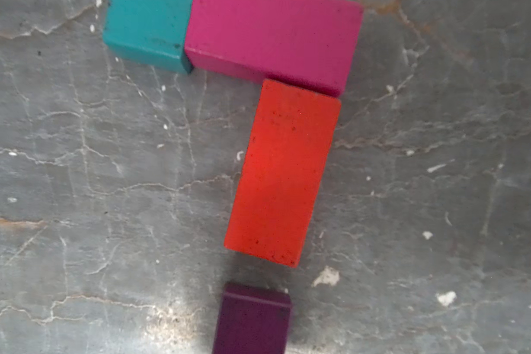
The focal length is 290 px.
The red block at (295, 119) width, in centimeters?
2.9 cm
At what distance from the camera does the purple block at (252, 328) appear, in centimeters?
11.4 cm
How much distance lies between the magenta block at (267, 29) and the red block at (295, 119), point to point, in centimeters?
3.2 cm
